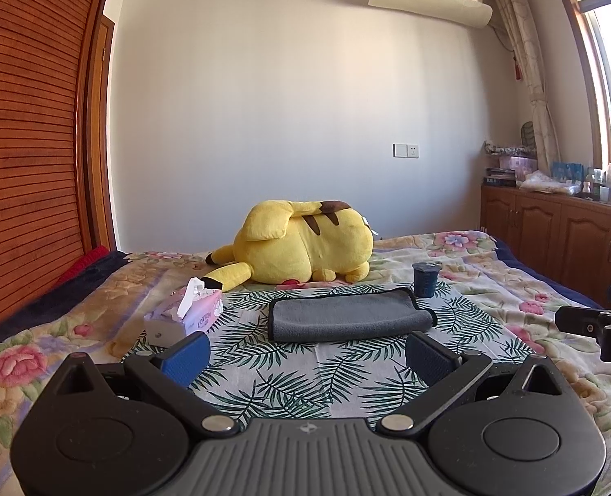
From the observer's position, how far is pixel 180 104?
1.639 metres

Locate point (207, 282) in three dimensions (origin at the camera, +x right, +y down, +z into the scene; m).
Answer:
(-0.235, 0.080, 0.700)

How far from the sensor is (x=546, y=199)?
1.212 metres

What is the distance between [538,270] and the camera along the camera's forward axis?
51.25 inches

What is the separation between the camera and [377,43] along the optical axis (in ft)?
5.271

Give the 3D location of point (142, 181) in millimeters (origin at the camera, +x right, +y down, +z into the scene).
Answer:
(-1056, -444, 1741)

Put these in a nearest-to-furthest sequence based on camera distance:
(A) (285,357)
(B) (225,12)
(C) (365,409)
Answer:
(C) (365,409), (A) (285,357), (B) (225,12)

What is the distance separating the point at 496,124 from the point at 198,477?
2.393 meters

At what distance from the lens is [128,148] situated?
66.01 inches

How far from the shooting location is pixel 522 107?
5.404 feet

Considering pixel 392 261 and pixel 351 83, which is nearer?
pixel 392 261

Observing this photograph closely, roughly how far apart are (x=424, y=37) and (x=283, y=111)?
1139 millimetres

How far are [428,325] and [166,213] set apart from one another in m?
1.758

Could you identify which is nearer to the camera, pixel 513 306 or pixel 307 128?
pixel 513 306

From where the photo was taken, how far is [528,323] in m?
0.513

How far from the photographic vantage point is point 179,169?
1742 millimetres

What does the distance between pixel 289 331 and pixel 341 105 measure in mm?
1606
